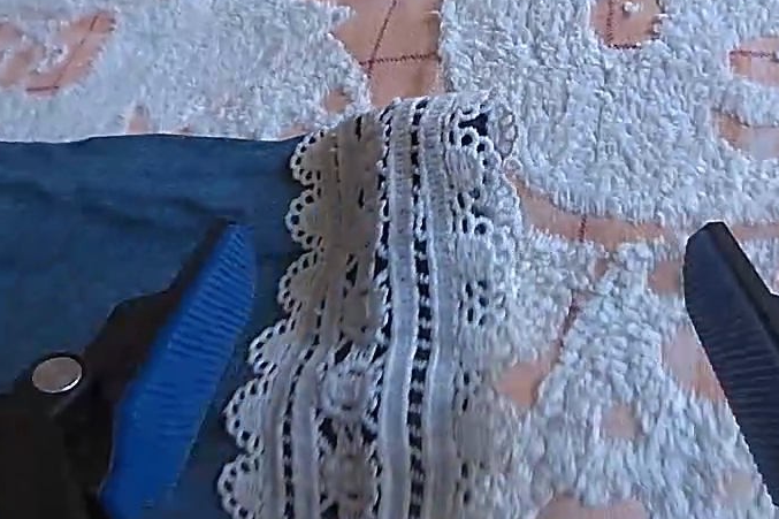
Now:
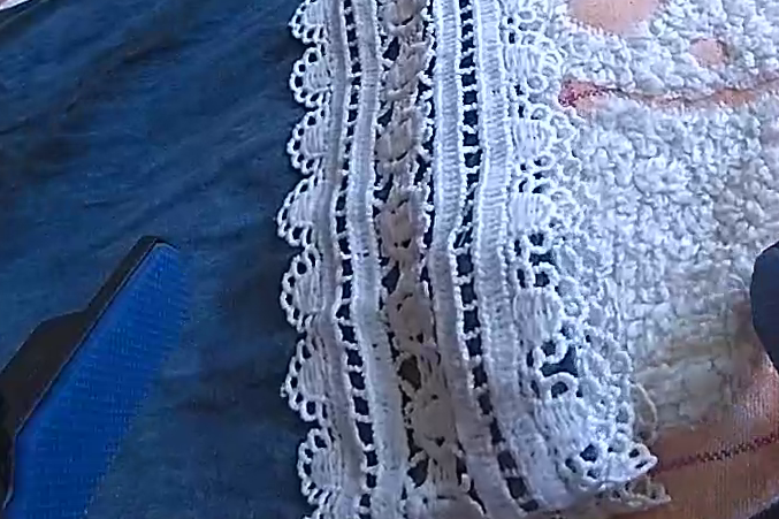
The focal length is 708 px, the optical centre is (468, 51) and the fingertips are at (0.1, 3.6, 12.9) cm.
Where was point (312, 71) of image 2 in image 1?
[243, 483]
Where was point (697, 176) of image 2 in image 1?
out of view
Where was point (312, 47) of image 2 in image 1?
[245, 456]
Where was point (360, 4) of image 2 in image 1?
[300, 441]
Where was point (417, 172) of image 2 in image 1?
out of view
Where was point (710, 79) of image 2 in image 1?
out of view
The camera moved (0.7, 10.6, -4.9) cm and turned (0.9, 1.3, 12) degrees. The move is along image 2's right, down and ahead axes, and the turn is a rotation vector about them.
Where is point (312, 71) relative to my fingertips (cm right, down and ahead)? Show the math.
In image 1: (243, 483)
Lens distortion: too large to triangulate
Estimated depth ≈ 17.5 cm
Right of the camera = (x - centre x) * depth / focal length = (312 - 468) * 17.5 / 708 = -3.9 cm
Down from the camera = (y - centre y) * depth / focal length = (71 - 51) * 17.5 / 708 = 0.5 cm
Offset = (right, down, depth) - fingertips = (-3.9, 0.5, 17.5) - (0.1, 3.6, 12.9) = (-4.0, -3.1, 4.6) cm
Would closing now pinch that exact spot? no
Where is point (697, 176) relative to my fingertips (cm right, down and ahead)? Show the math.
In image 1: out of view, so can't triangulate
Estimated depth ≈ 13.5 cm
Right of the camera ≈ 4.6 cm
Down from the camera ≈ 2.5 cm
Offset = (right, down, depth) - fingertips = (4.6, 2.5, 13.5) - (0.1, 3.6, 12.9) = (4.5, -1.1, 0.6) cm
Would closing now pinch that exact spot? maybe
